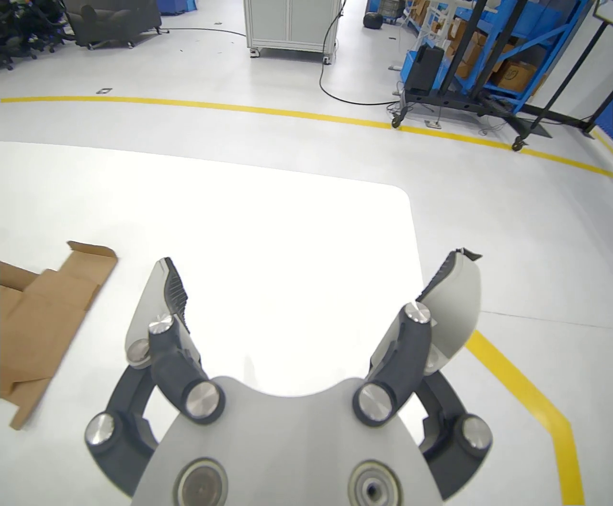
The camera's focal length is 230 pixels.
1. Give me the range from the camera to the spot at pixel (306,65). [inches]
95.1 inches
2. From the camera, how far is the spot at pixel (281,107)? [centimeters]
184.2 centimeters
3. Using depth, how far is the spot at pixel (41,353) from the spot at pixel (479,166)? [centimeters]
209.7 centimeters
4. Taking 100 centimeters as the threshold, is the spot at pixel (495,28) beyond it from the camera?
Yes
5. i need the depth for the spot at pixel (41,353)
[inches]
9.7 inches
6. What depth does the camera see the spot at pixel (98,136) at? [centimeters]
155.3 centimeters
